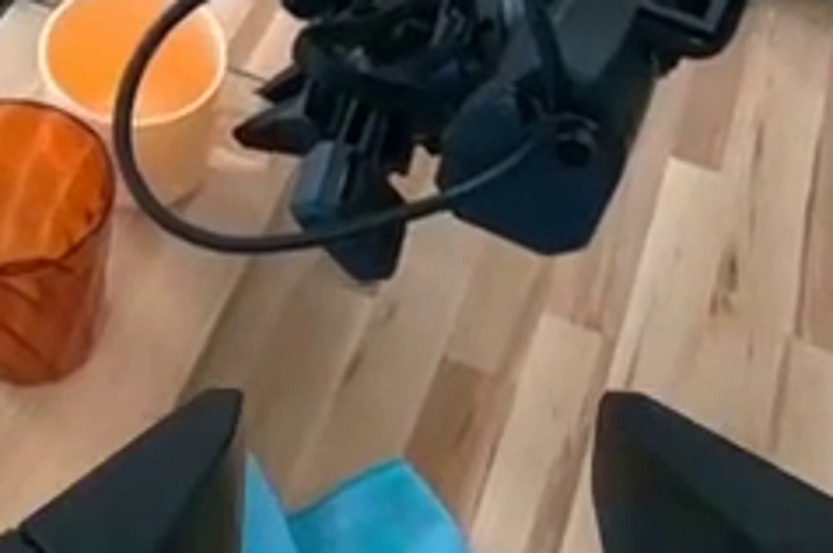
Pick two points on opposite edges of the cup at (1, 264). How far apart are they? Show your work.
Real span ≈ 12.5 cm
Edges: (1, 103), (1, 379)
Apparent span = 379 − 103 = 276 px
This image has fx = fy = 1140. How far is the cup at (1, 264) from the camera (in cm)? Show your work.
Distance = focal length × real span / apparent span = 1140 × 12.5 / 276 = 51.6 cm
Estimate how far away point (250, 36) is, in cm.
73.4
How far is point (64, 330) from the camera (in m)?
0.498
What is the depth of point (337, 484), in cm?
56.1
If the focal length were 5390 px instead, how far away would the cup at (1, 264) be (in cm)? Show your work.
Distance = focal length × real span / apparent span = 5390 × 12.5 / 276 = 244.1 cm
